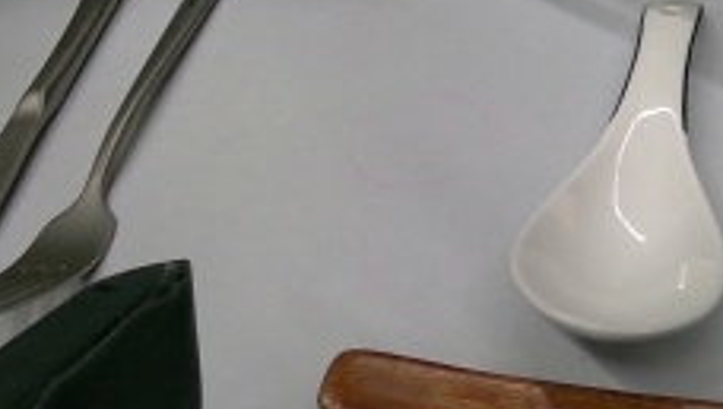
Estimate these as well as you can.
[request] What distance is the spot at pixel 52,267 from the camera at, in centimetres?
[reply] Somewhere near 19 centimetres.
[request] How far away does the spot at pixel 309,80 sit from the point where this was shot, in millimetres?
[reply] About 223 millimetres from the camera.
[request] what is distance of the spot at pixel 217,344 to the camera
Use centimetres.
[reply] Depth: 16 centimetres.
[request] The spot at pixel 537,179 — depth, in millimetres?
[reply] Roughly 171 millimetres.
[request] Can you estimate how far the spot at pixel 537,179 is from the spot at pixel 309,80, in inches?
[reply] Roughly 3 inches.
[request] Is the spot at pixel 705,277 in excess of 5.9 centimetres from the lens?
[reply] yes
